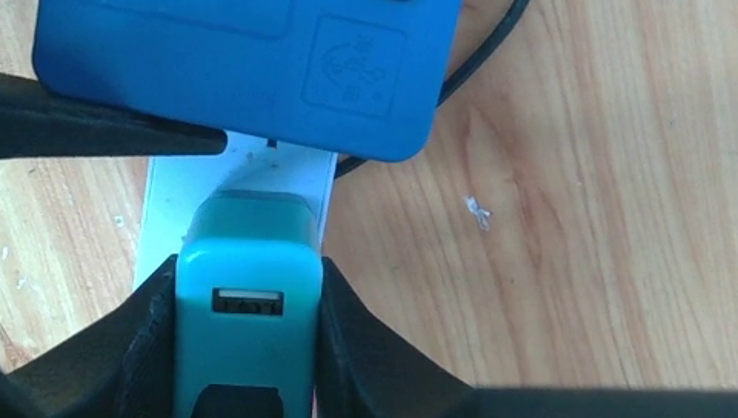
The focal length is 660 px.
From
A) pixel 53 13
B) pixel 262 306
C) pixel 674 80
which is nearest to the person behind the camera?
pixel 53 13

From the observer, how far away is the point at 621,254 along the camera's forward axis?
19.0 centimetres

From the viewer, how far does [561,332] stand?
0.643 ft

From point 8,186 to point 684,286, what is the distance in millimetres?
196

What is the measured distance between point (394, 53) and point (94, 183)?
128mm

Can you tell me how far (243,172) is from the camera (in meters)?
0.146

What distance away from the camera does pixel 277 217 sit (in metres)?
0.127

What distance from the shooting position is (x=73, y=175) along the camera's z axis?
187mm

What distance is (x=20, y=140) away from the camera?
0.081 m

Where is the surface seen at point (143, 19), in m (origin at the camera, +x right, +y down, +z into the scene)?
(-0.032, -0.027, 0.088)

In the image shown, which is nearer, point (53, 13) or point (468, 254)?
point (53, 13)

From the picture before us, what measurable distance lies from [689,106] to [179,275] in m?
0.138

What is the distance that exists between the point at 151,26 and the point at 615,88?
0.130 m

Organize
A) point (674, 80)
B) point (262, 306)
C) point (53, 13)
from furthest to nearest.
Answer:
1. point (674, 80)
2. point (262, 306)
3. point (53, 13)

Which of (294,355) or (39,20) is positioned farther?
(294,355)

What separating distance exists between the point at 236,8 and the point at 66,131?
2.9 centimetres

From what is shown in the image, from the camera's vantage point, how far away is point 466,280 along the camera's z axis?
193 mm

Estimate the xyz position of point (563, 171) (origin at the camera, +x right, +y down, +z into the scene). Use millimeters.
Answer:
(51, -10, 185)

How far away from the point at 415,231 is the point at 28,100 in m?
0.124

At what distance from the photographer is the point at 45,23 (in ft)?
0.286

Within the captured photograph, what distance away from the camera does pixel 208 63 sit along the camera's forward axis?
0.091m

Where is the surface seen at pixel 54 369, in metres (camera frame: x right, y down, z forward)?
(-0.040, 0.021, 0.080)

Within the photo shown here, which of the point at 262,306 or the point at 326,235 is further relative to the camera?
the point at 326,235
